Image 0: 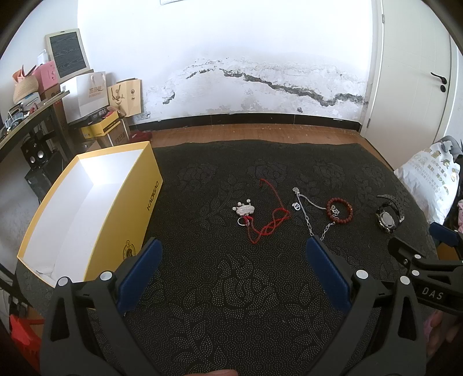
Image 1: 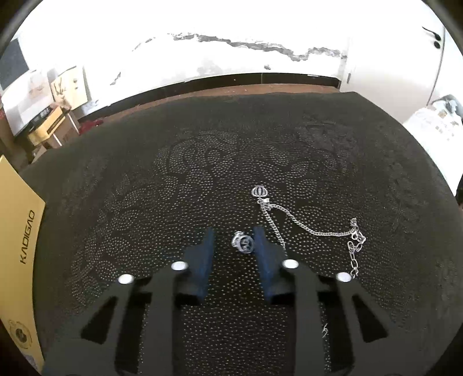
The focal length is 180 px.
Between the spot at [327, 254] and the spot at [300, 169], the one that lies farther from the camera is the spot at [300, 169].
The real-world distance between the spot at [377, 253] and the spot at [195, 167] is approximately 0.189 metres.
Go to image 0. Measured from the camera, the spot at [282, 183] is 0.374 metres away.
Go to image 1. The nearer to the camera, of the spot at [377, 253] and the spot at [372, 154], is the spot at [377, 253].
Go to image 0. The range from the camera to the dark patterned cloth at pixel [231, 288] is 0.224 metres.
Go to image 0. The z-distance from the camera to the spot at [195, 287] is 0.225 metres.
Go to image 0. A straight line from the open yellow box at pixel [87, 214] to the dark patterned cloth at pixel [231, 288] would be 0.371 metres long.
